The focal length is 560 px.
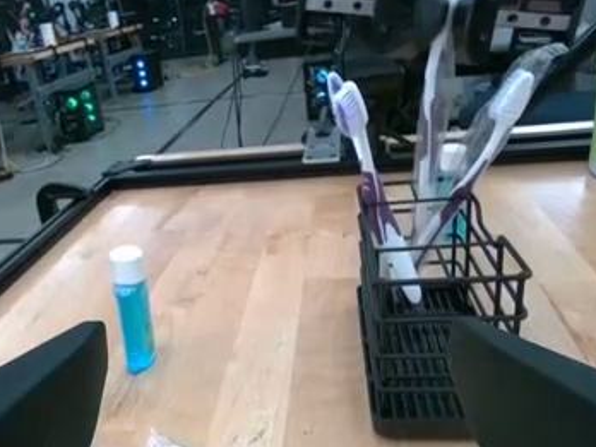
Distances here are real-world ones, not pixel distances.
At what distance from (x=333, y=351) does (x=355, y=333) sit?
0.03 m

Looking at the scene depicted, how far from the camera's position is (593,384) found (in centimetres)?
8.0

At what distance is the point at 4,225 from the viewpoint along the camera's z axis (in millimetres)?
3023

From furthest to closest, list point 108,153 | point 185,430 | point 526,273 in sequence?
point 108,153 → point 185,430 → point 526,273

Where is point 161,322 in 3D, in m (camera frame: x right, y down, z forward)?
(-0.115, 0.084, 0.454)

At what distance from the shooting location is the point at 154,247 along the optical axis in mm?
595

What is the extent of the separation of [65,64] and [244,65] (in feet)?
13.36

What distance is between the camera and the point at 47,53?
13.792 feet

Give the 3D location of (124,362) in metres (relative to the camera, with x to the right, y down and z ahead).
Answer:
(-0.133, 0.106, 0.406)

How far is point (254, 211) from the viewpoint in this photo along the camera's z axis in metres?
0.67

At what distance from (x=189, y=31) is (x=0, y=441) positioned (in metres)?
5.54

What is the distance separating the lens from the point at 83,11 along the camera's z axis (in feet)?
15.94

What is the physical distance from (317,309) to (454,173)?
159 millimetres

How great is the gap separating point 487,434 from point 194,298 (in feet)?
1.35

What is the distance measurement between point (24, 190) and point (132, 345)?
3.64 meters

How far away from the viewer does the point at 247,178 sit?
30.43 inches

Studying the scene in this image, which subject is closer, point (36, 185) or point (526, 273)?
point (526, 273)

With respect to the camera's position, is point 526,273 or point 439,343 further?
point 439,343

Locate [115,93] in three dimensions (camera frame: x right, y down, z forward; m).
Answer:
(-1.794, -1.277, 5.285)

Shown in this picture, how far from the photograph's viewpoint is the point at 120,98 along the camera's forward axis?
17.659 ft

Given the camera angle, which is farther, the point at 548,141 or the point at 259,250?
the point at 548,141

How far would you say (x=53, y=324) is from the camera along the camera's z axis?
460 mm

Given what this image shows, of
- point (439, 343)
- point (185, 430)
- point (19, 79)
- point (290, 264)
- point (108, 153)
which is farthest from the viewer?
point (19, 79)
